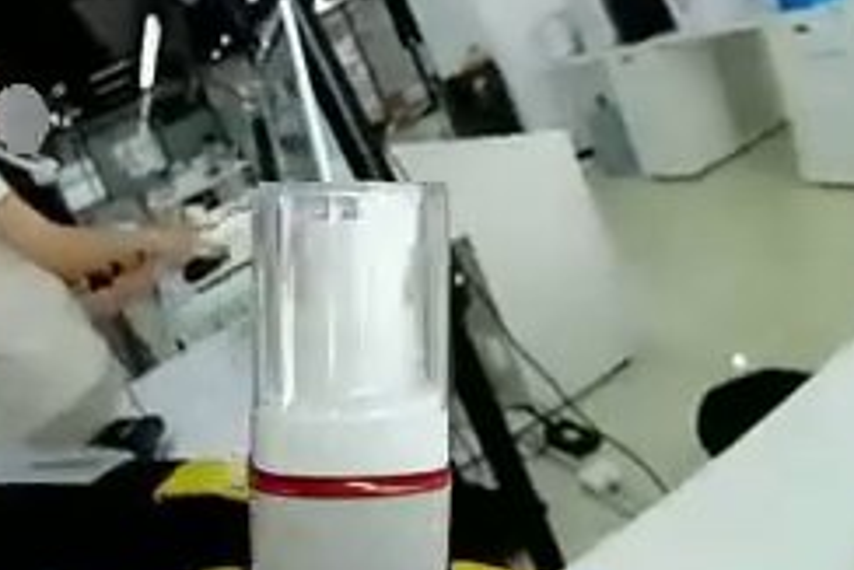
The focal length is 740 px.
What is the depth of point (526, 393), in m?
2.076
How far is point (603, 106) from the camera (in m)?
4.013
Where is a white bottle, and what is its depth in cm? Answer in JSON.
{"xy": [355, 421], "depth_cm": 9.1}
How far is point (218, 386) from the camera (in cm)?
61.9
